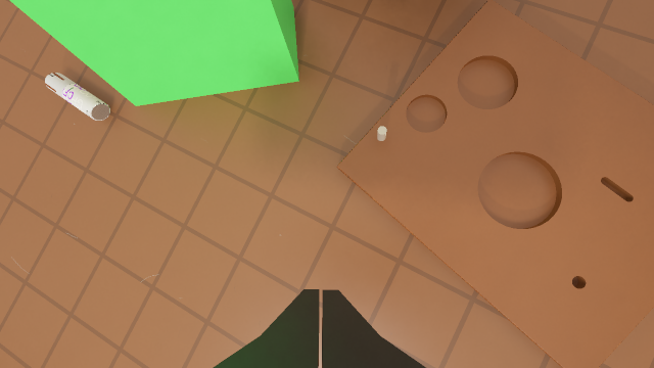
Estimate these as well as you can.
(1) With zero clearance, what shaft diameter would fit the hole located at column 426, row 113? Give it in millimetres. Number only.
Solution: 24
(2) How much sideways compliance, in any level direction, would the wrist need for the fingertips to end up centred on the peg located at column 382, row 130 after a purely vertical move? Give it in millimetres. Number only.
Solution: 85
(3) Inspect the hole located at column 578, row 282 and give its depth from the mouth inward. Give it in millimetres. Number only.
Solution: 6
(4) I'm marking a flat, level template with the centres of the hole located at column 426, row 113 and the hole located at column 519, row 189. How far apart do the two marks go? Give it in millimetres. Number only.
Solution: 68
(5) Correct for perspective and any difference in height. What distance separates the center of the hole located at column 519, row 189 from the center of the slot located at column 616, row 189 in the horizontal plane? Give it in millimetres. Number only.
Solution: 49
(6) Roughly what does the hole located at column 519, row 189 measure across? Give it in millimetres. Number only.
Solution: 44
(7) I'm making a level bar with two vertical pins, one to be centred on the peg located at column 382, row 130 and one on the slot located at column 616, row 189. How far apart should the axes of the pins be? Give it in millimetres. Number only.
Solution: 130
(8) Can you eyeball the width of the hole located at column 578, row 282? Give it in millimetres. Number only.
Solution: 7
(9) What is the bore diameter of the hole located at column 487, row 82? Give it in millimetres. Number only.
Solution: 34
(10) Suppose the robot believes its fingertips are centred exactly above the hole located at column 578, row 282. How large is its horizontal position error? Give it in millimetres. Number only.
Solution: 127
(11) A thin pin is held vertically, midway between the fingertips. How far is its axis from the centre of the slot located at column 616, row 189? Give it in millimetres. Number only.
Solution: 158
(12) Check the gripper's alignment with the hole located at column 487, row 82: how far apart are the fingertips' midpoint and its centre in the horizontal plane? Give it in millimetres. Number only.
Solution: 144
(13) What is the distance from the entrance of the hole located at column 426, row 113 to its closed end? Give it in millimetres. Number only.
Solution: 4
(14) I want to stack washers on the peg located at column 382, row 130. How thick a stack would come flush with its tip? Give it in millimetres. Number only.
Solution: 14
